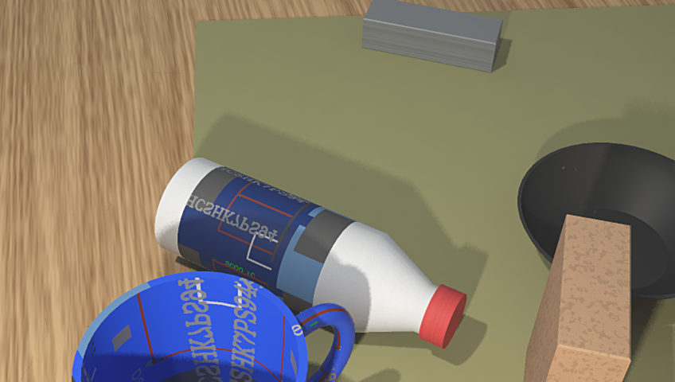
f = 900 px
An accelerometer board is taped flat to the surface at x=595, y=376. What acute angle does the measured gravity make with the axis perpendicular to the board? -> ~90 degrees
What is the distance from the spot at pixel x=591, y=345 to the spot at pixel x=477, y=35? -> ~13.2 in
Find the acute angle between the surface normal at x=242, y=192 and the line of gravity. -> ~1 degree
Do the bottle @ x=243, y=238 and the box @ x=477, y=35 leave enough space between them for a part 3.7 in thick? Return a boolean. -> true
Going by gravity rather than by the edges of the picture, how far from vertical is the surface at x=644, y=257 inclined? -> ~90 degrees
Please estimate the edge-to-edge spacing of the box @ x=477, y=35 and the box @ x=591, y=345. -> ~9.6 in
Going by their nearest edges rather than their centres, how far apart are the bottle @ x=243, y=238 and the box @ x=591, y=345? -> ~1.4 in
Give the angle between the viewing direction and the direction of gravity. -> ~45 degrees
